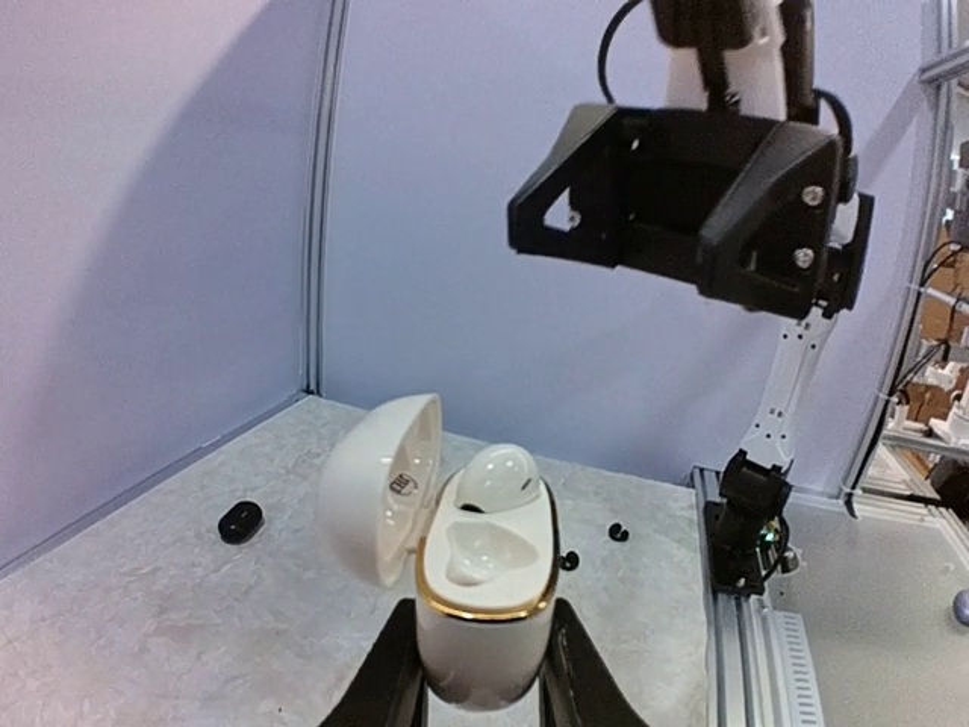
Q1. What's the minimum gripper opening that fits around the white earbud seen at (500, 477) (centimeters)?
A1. My estimate is 1.5 centimeters.

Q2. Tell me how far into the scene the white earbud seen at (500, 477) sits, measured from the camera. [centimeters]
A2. It's roughly 9.2 centimeters from the lens.

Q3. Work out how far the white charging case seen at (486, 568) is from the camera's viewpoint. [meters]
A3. 0.073 meters, roughly.

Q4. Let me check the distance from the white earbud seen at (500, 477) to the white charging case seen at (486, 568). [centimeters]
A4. approx 2.1 centimeters

